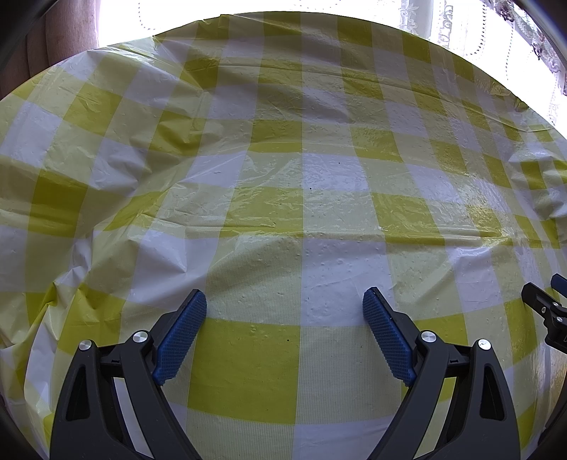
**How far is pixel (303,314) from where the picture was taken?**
About 116 mm

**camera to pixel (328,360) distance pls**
About 100 mm

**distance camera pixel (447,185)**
About 189 mm

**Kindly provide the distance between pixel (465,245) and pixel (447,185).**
About 83 mm

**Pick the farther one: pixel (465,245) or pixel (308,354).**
Pixel (465,245)

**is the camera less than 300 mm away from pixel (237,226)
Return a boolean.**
True

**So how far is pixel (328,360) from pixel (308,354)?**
About 11 mm

